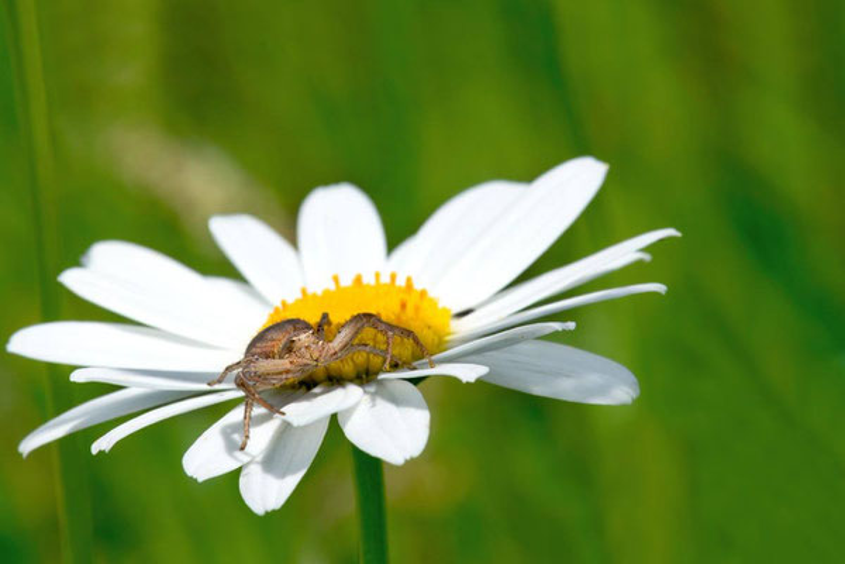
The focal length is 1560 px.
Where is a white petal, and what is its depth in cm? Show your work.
Position in the image: (116, 347)
Edges: (11, 339), (237, 358)
Size in pixels = √((237 − 11)² + (358 − 339)²) = 227 px
True size ≈ 1.5 cm
Distance = focal length × true size / size in pixels = 1560 × 1.5 / 227 = 10.3 cm
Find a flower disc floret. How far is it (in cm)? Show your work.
Position in the image: (382, 306)
Edges: (268, 319), (449, 322)
Size in pixels = √((449 − 268)² + (322 − 319)²) = 181 px
True size ≈ 1.3 cm
Distance = focal length × true size / size in pixels = 1560 × 1.3 / 181 = 11.2 cm
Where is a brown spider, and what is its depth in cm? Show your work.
Position in the image: (304, 356)
Edges: (209, 384), (414, 333)
Size in pixels = √((414 − 209)² + (384 − 333)²) = 211 px
True size ≈ 1.3 cm
Distance = focal length × true size / size in pixels = 1560 × 1.3 / 211 = 9.6 cm
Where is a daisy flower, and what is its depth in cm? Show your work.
Position in the image: (340, 288)
Edges: (13, 350), (672, 231)
Size in pixels = √((672 − 13)² + (350 − 231)²) = 670 px
True size ≈ 4.7 cm
Distance = focal length × true size / size in pixels = 1560 × 4.7 / 670 = 10.9 cm
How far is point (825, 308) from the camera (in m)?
0.129
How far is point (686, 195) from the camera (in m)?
0.137
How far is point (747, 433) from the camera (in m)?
0.123
